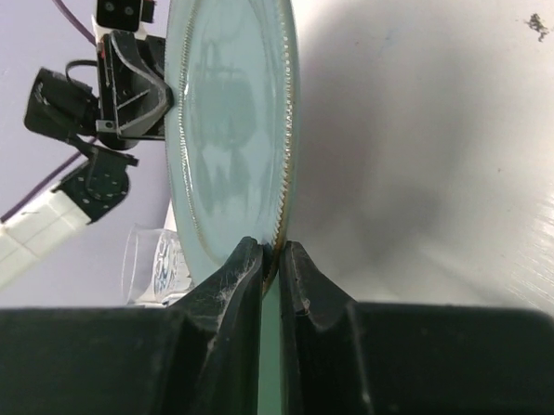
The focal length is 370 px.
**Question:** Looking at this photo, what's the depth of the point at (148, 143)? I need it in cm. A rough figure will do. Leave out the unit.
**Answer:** 63

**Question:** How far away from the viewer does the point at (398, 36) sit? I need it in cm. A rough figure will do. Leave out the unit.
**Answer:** 20

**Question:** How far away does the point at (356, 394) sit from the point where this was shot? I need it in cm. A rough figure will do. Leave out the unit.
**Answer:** 3

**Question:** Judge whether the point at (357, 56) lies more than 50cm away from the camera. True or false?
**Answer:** false

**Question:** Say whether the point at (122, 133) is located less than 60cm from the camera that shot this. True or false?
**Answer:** true

